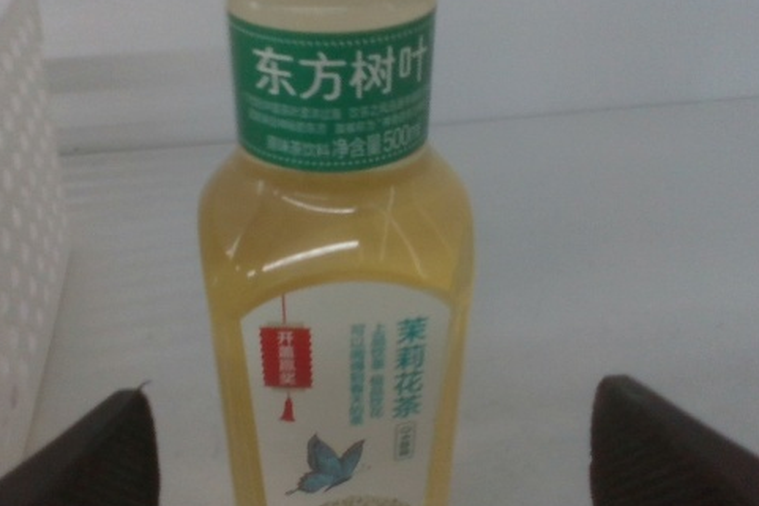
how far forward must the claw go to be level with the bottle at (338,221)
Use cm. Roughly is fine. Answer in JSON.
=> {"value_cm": 3}
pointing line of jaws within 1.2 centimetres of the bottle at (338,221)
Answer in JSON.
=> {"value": false}
